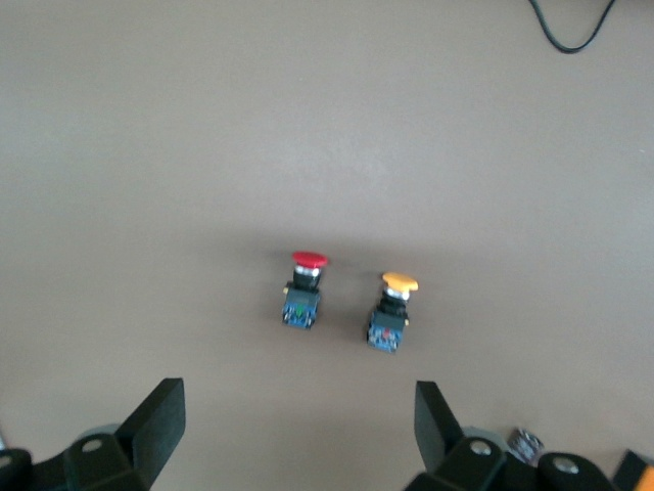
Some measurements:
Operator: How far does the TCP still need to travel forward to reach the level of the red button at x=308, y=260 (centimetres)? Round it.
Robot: 26 centimetres
